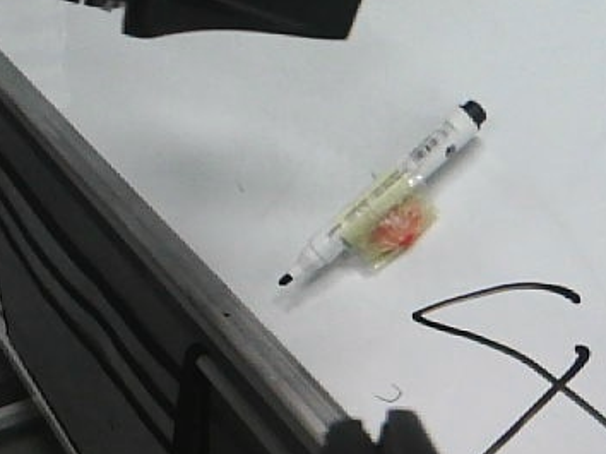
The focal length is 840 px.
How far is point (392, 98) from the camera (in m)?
0.458
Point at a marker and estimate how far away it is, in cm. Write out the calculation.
Position in the image: (389, 216)
Opposite edges: (372, 185), (416, 235)
Apparent span = √((416 − 372)² + (235 − 185)²) = 67 px
Real span ≈ 3.3 cm
Depth = focal length × real span / apparent span = 840 × 3.3 / 67 = 41.4 cm
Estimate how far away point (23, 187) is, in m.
0.760
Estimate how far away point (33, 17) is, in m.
0.631
